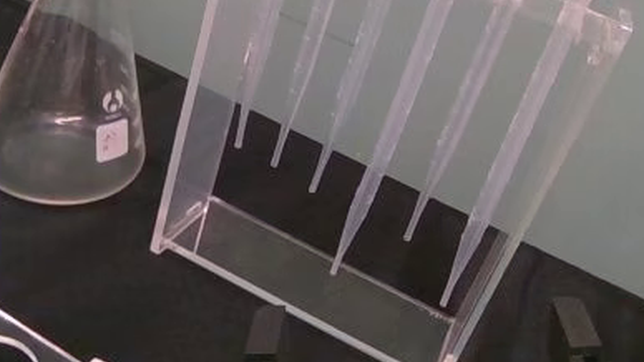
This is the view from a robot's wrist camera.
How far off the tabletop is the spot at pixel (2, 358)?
0.0 inches

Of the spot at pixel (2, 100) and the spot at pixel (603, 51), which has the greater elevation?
The spot at pixel (603, 51)

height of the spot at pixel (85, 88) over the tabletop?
2.5 inches

